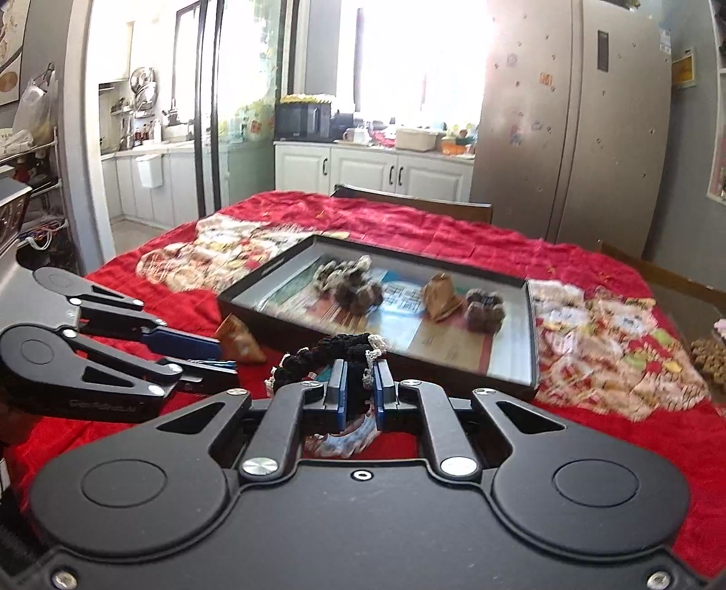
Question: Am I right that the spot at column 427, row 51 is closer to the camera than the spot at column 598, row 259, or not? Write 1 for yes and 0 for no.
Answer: 0

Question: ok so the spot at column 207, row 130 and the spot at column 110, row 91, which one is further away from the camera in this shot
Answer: spot at column 110, row 91

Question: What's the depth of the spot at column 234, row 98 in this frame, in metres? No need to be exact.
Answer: 1.9

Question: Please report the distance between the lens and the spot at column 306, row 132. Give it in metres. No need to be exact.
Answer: 2.1

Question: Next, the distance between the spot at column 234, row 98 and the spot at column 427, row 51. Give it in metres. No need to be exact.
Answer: 1.4

